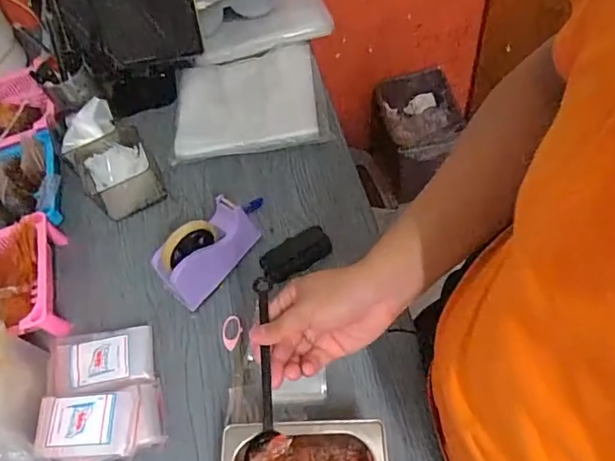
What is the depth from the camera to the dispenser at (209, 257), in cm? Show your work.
Opposite edges: (262, 198), (174, 295)
Actual span across the line of sight: about 19.0 cm
Span in pixels = sqrt((262 - 174)^2 + (295 - 198)^2) = 131 px
Focal length: about 490 px
Distance = focal length * actual span / span in pixels = 490 * 19.0 / 131 = 71.1 cm
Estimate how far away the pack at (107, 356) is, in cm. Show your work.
Opposite edges: (49, 369), (153, 353)
Actual span across the line of sight: about 14.8 cm
Span in pixels = sqrt((153 - 49)^2 + (369 - 353)^2) = 105 px
Distance = focal length * actual span / span in pixels = 490 * 14.8 / 105 = 69.1 cm
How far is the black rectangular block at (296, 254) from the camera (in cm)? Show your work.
Opposite edges: (262, 273), (329, 236)
Actual span across the line of sight: about 11.5 cm
Span in pixels = sqrt((329 - 262)^2 + (273 - 236)^2) = 77 px
Distance = focal length * actual span / span in pixels = 490 * 11.5 / 77 = 73.2 cm
